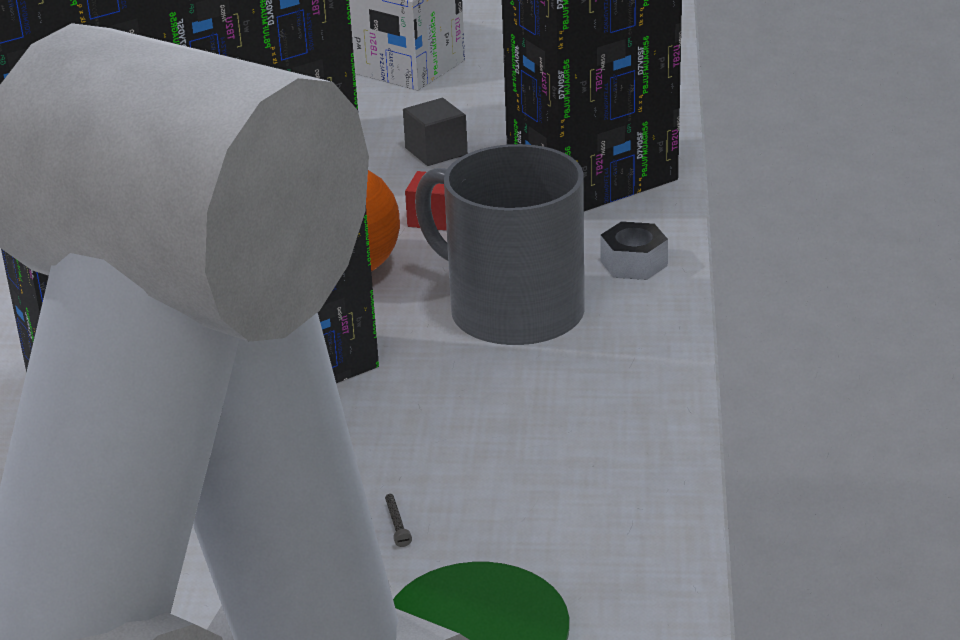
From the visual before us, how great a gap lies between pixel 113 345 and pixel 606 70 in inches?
30.03

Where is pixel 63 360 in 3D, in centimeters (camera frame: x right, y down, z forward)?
(-11.6, 1.1, 51.8)

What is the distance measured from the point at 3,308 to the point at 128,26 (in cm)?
33.0

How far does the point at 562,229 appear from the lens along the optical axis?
1.110m

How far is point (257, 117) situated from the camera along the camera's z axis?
19.23 inches

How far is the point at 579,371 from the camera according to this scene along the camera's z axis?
1114 millimetres

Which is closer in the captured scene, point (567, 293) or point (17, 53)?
point (17, 53)

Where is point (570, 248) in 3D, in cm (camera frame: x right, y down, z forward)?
(5.5, -4.3, 112.2)

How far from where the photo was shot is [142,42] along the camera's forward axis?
52.4 cm

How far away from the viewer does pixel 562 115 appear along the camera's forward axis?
1229 millimetres

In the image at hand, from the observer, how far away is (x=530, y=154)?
116.0 centimetres

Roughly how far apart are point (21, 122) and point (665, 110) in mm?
809

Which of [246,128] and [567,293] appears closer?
[246,128]

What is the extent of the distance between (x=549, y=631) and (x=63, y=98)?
0.484 m

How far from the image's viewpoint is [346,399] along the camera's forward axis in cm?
109.9

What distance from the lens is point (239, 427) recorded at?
55.9cm

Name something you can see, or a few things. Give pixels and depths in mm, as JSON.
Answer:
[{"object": "nut", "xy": [634, 250], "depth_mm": 1192}, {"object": "mug", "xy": [510, 249], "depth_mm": 1105}]

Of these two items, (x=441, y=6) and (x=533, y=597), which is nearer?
(x=533, y=597)
